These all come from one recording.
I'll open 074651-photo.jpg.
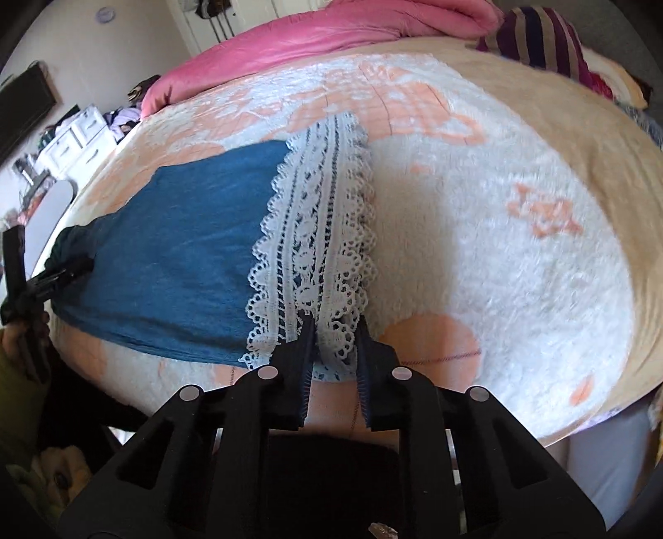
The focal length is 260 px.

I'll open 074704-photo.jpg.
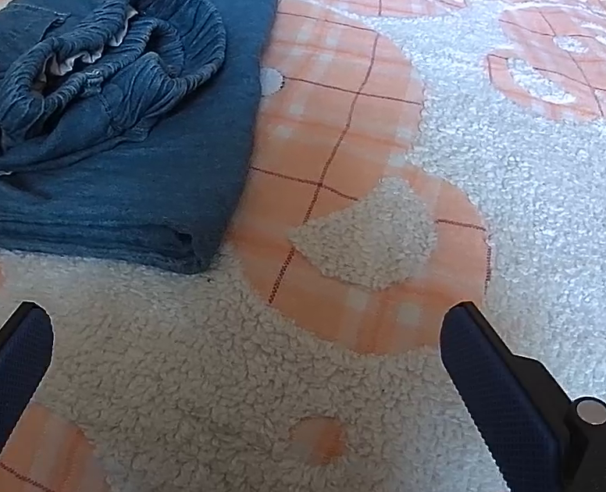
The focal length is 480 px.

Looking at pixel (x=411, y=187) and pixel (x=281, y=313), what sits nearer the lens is pixel (x=281, y=313).
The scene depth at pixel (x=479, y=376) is 10 cm.
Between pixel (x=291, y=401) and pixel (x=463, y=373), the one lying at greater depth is pixel (x=291, y=401).
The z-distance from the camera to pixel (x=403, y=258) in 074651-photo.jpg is 14 cm.
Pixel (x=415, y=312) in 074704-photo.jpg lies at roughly 17 cm from the camera.
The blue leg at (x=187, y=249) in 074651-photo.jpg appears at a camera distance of 19 cm.
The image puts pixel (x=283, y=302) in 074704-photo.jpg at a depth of 17 cm.
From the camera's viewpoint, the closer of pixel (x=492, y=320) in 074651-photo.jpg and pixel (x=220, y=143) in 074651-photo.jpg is pixel (x=492, y=320) in 074651-photo.jpg.
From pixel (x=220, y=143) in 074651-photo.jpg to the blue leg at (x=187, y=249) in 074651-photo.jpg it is 22 cm.
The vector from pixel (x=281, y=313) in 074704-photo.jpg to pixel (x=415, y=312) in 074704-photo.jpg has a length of 5 cm.
